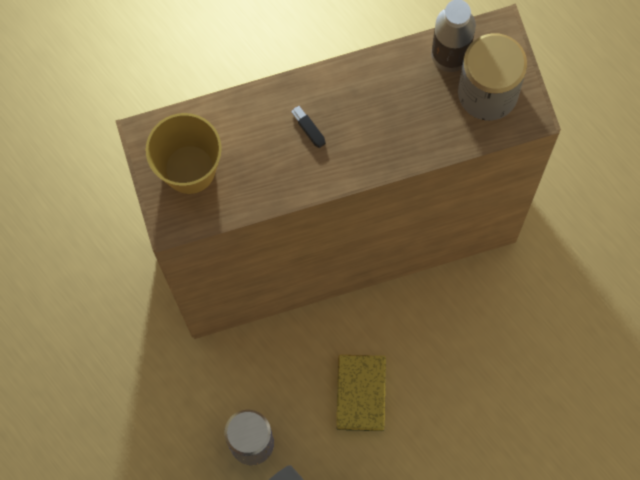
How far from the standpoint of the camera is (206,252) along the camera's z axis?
2.106 metres

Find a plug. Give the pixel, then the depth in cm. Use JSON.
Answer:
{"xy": [309, 127], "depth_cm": 206.1}

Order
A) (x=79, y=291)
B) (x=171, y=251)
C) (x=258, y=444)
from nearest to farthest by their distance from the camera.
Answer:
(x=171, y=251)
(x=258, y=444)
(x=79, y=291)

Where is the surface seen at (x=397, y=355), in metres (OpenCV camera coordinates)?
(0.117, 0.174, 2.553)

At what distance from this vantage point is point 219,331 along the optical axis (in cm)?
256.4

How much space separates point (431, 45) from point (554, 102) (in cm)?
59.6

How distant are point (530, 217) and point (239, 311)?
480 millimetres

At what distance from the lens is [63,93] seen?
2664mm

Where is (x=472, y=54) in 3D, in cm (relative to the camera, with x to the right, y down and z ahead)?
(17.8, -21.7, 197.8)

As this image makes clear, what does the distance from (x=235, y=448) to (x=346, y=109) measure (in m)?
0.577

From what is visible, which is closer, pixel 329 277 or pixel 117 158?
pixel 329 277

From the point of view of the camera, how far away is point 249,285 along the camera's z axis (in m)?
2.340

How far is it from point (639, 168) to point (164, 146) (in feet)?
2.947

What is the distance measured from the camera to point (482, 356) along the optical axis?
100.41 inches

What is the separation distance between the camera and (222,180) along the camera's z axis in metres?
2.059

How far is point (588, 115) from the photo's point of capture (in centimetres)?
264.3

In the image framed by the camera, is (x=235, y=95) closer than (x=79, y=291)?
Yes

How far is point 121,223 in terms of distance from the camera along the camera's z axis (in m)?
2.610
